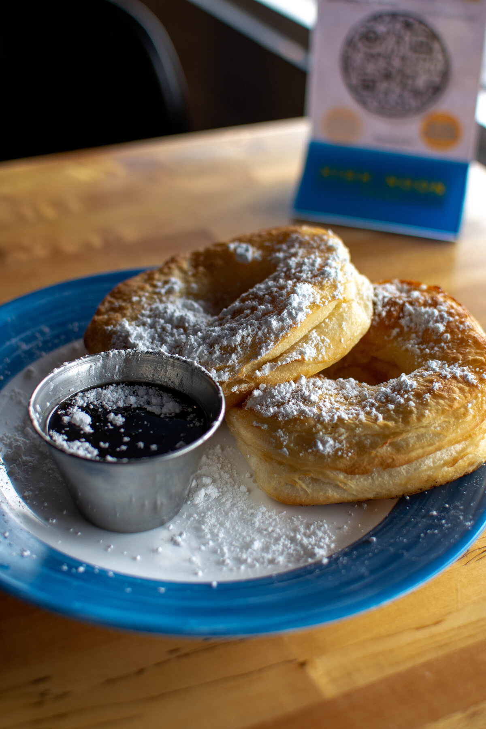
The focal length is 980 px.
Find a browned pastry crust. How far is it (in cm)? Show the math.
Position in the image: (244, 307)
Endpoints: (89, 324), (371, 296)
Apparent size = sqrt((371 - 89)^2 + (324 - 296)^2) = 283 px
Actual size: about 10.4 cm
Distance from the camera = focal length * actual size / apparent size = 980 * 10.4 / 283 = 36.0 cm
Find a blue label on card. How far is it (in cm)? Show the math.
Position in the image: (382, 189)
Endpoints: (301, 181), (463, 200)
Apparent size = sqrt((463 - 301)^2 + (200 - 181)^2) = 163 px
Actual size: about 8.7 cm
Distance from the camera = focal length * actual size / apparent size = 980 * 8.7 / 163 = 52.3 cm
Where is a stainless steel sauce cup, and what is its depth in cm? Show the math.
Position in the image: (137, 477)
Endpoints: (124, 350), (132, 531)
Apparent size = sqrt((132 - 124)^2 + (531 - 350)^2) = 181 px
Actual size: about 5.8 cm
Distance from the camera = focal length * actual size / apparent size = 980 * 5.8 / 181 = 31.4 cm
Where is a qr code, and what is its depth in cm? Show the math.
Position in the image: (394, 64)
Endpoints: (346, 37), (442, 91)
Apparent size = sqrt((442 - 346)^2 + (91 - 37)^2) = 110 px
Actual size: about 5.6 cm
Distance from the camera = focal length * actual size / apparent size = 980 * 5.6 / 110 = 49.9 cm
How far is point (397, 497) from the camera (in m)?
0.327
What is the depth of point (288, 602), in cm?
29.0
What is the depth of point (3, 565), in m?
0.295
